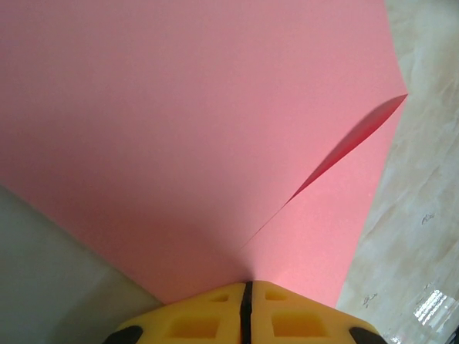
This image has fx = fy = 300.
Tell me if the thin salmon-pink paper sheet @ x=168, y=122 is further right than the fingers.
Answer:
Nope.
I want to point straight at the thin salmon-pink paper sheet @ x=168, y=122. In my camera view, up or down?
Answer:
Up.
